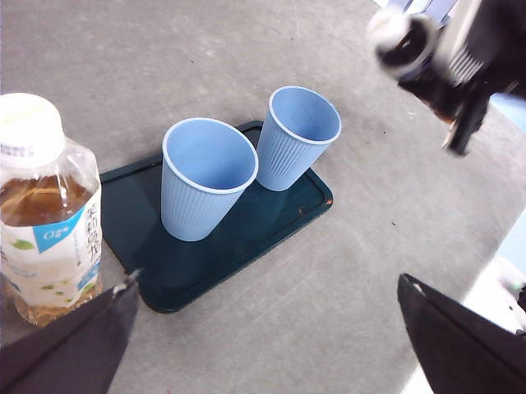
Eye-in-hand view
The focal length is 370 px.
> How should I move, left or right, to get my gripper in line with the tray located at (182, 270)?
Left
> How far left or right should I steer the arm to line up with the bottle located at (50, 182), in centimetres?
Left 10.3 centimetres
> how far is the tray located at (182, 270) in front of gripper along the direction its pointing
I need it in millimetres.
214 millimetres
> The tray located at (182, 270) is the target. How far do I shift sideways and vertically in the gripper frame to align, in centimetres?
Left 8.7 centimetres; down 12.5 centimetres
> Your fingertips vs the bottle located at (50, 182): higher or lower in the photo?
Lower
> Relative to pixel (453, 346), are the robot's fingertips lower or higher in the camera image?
Higher
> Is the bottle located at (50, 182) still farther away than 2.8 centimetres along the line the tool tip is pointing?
Yep
